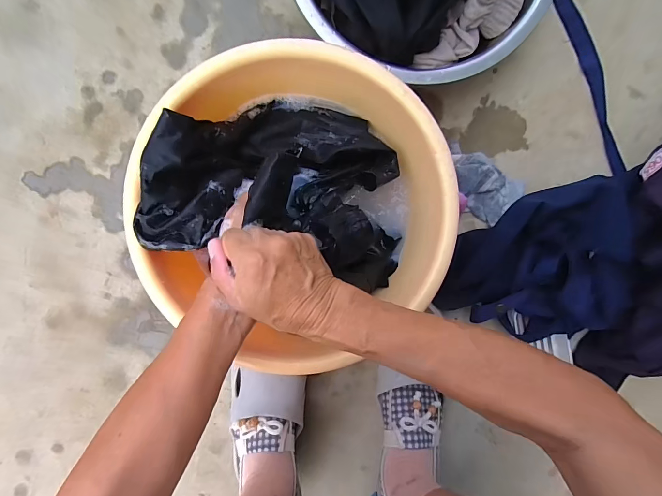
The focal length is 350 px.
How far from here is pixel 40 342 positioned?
523 mm

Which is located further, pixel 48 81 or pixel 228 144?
pixel 48 81

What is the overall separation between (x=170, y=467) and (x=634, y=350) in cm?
58.1

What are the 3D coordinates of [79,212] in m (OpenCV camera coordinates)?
(-0.362, -0.051, 0.504)

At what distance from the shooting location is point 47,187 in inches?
19.59

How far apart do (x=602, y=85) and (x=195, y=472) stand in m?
0.853

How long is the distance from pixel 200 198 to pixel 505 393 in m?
0.334

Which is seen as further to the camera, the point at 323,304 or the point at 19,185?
the point at 19,185

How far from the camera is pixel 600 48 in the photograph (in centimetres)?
52.8

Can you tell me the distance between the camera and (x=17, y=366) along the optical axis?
0.524 meters

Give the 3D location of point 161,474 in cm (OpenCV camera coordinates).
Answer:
(-13.0, 17.4, 27.0)

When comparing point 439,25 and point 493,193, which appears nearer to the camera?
point 439,25

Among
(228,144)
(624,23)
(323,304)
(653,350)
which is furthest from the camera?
(624,23)

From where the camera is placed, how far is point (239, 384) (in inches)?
19.86

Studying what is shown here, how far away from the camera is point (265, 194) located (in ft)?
1.113

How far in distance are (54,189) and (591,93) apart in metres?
0.793

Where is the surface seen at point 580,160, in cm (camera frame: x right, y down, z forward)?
(38.2, -13.4, 53.6)

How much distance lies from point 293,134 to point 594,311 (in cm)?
48.5

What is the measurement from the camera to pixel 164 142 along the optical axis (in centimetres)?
36.0

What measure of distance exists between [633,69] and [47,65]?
850 millimetres

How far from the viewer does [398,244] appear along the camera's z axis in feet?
1.613

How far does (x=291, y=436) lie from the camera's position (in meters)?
0.487

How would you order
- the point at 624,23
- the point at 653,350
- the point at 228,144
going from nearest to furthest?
1. the point at 228,144
2. the point at 653,350
3. the point at 624,23
